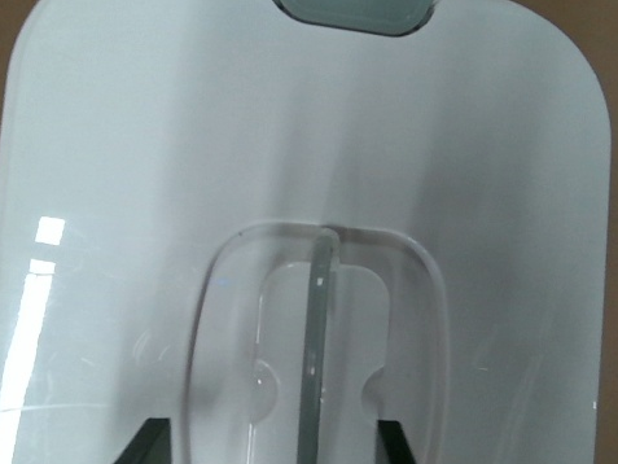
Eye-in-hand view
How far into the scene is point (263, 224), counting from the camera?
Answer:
approximately 19.3 cm
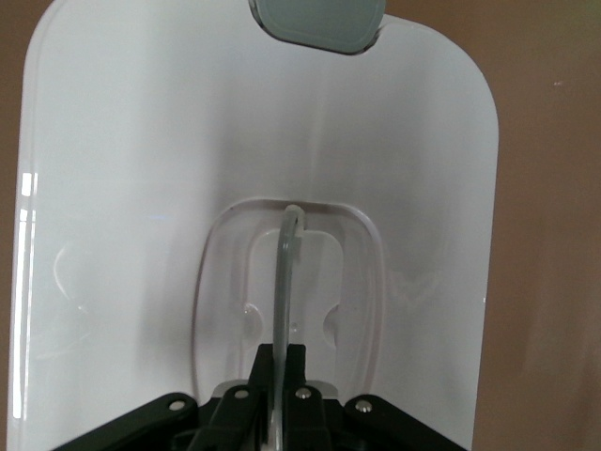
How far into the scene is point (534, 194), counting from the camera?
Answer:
approximately 38.4 cm
